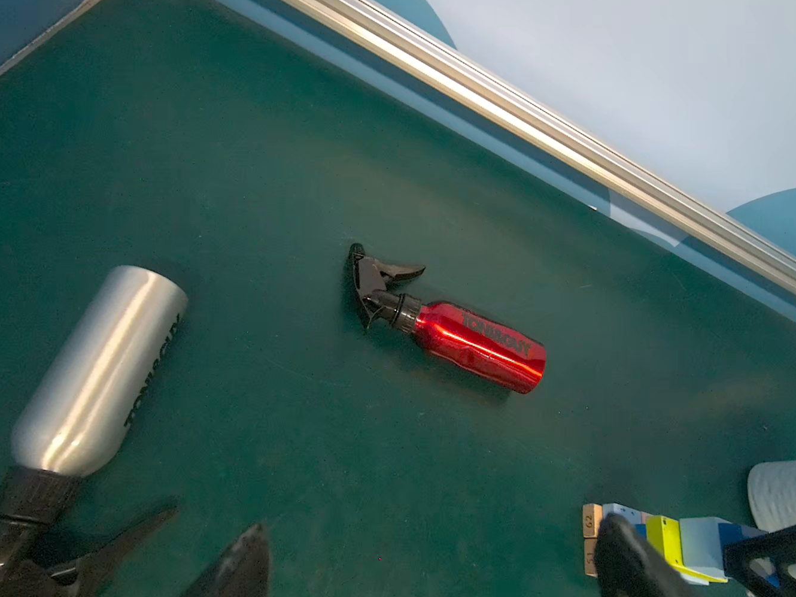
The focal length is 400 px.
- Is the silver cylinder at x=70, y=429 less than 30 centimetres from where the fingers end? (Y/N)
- Y
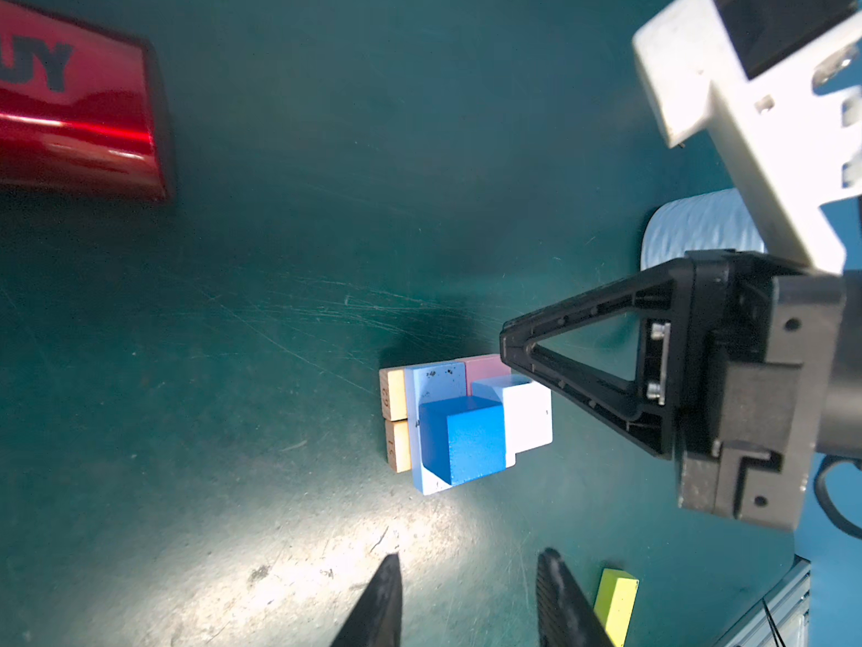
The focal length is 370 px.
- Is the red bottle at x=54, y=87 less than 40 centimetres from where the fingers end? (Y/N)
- Y
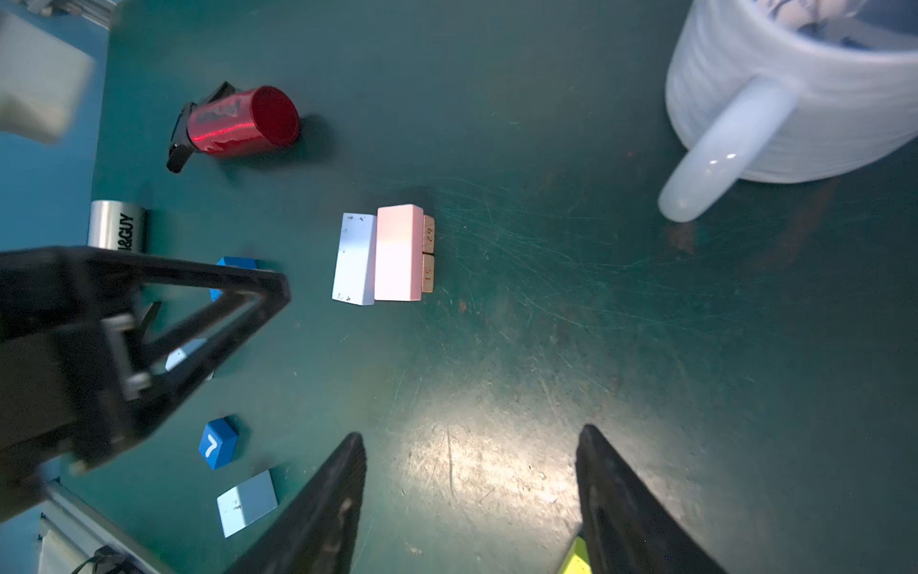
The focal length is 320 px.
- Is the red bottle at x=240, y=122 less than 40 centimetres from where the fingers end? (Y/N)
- Y
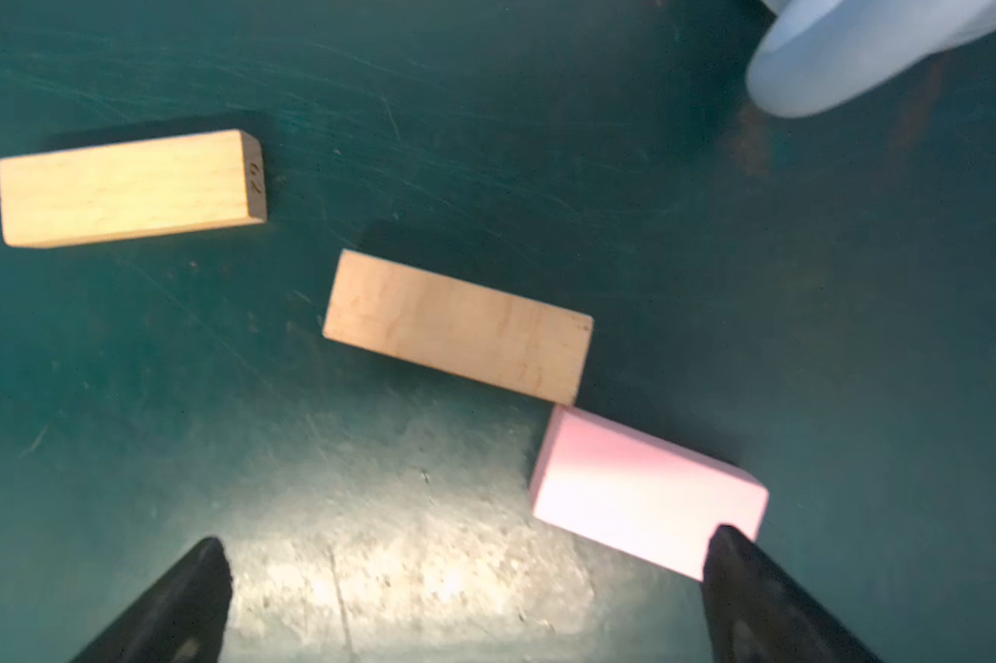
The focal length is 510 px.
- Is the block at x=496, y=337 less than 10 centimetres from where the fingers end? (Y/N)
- Y
